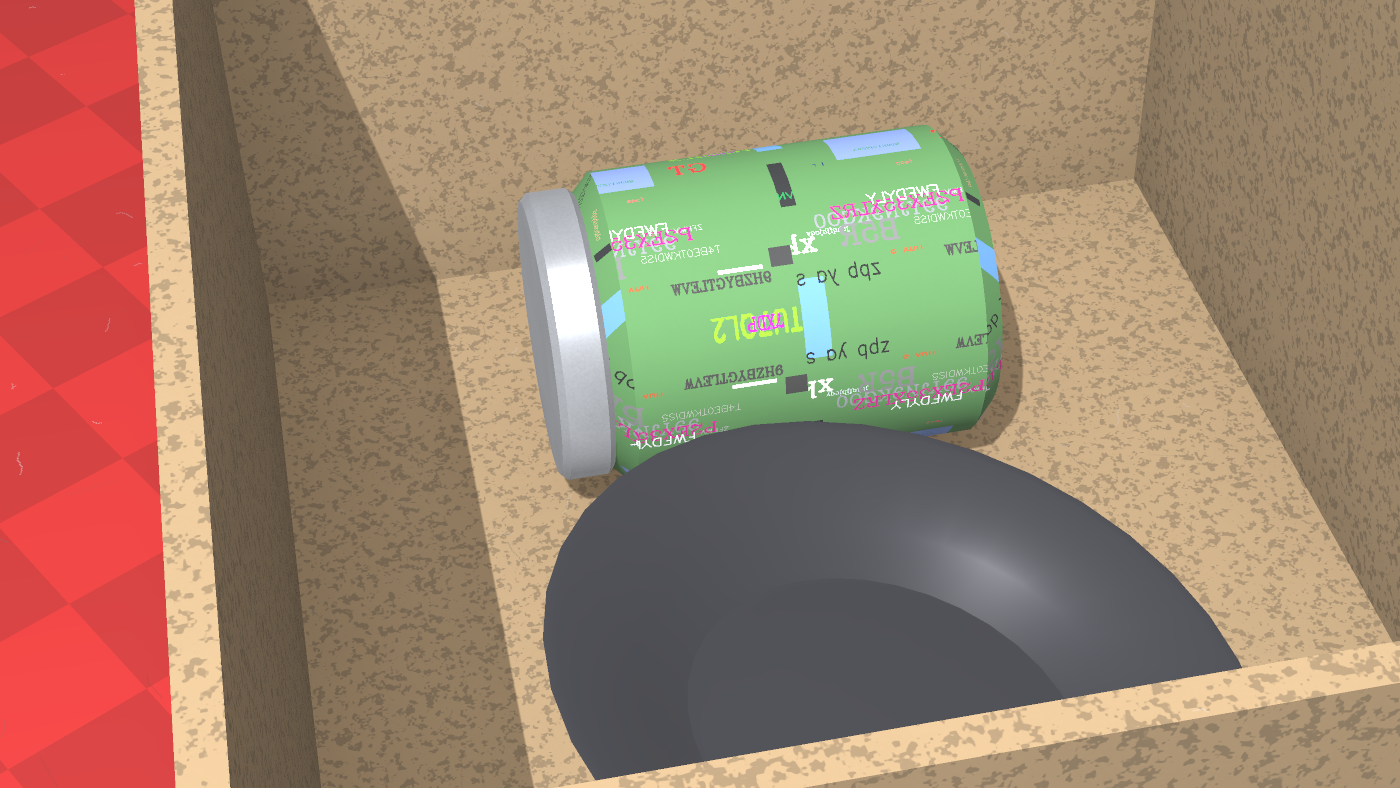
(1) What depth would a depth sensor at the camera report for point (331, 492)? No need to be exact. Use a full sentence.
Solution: The estimated depth of point (331, 492) from the camera is 70 centimeters.
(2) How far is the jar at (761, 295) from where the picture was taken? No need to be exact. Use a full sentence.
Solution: The jar at (761, 295) appears at a camera distance of 64 centimeters.
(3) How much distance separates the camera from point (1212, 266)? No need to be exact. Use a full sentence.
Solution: The distance from the camera to point (1212, 266) is 74 centimeters.
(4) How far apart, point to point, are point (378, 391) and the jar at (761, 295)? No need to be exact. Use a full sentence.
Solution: The direct distance between point (378, 391) and the jar at (761, 295) works out to 15 centimeters.
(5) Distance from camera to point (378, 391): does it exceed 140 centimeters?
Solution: no
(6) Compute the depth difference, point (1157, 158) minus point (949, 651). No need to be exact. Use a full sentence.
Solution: Point (1157, 158) is farther from the camera than point (949, 651) by 16 centimeters.
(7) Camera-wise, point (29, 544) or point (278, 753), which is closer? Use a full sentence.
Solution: Of point (278, 753) and point (29, 544), the one nearer the lens is point (278, 753).
